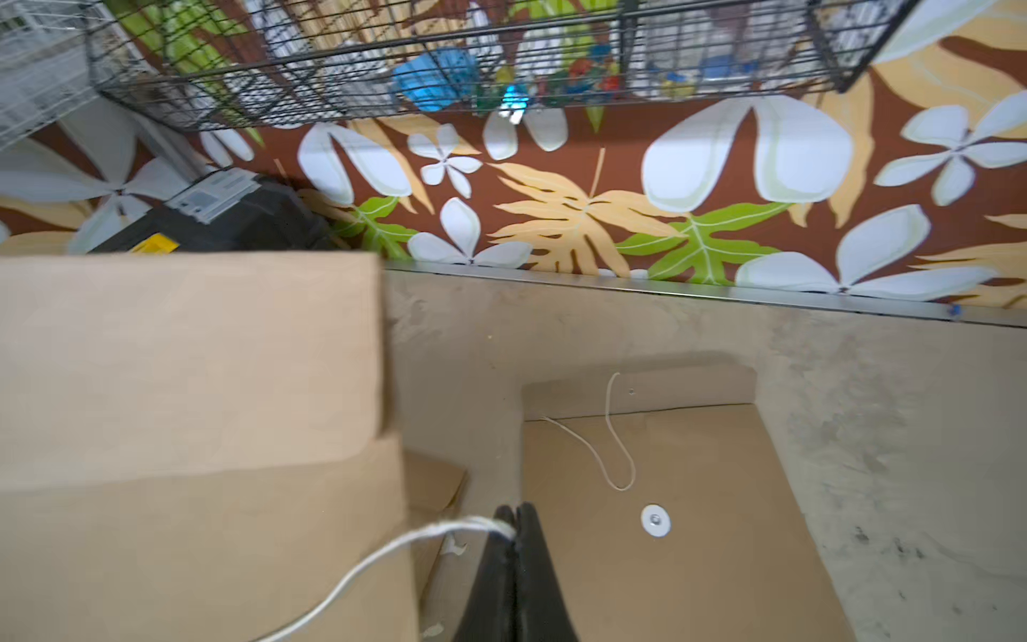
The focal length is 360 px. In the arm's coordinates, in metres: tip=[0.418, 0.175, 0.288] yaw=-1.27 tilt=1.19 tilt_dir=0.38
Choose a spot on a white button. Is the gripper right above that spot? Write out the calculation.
White button: pixel (654, 516)
Going straight down, the gripper lands at: (576, 617)
Gap right in the picture ≈ 0.077 m
Gap up in the picture ≈ 0.068 m
Picture right, in the arm's axes = (cos(yaw), sin(yaw)) = (cos(-1.27), sin(-1.27)) = (0.296, -0.955)
Picture up, in the arm's axes = (-sin(yaw), cos(yaw)) = (0.955, 0.296)
Move = gap right × picture right + gap up × picture up = 0.077 × (0.296, -0.955) + 0.068 × (0.955, 0.296) = (0.088, -0.053) m
Target = tip + move = (0.418, 0.175) + (0.088, -0.053) = (0.506, 0.122) m
Distance to move = √(0.088² + (-0.053)²) = 0.103 m
Lined up (within 0.02 m)? 0.103 ≥ 0.02, so no
